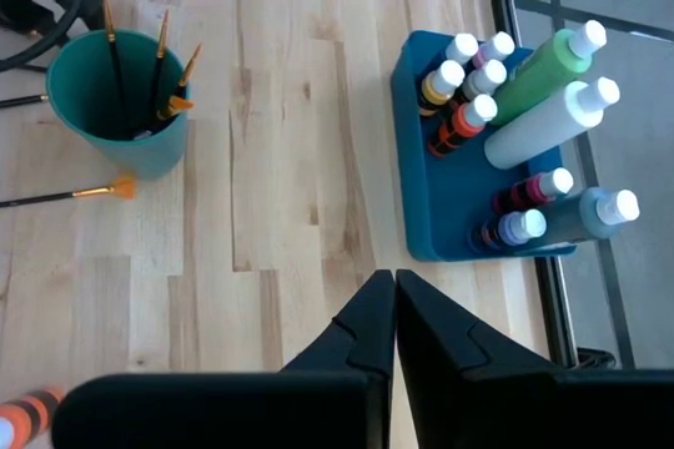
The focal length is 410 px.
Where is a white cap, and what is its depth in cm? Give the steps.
Location: (617, 206)
Endpoints: (613, 192), (621, 222)
Apparent size = √((621 - 613)² + (222 - 192)²) = 31 px
Physical size ≈ 2.7 cm
Depth = focal length · physical size / apparent size = 410 · 2.7 / 31 = 35.7 cm
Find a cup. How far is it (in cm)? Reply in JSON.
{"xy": [81, 79], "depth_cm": 29.0}
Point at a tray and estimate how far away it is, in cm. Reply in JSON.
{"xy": [449, 185], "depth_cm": 49.1}
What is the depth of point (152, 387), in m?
0.035
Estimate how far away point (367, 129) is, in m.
0.469
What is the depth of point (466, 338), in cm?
6.7
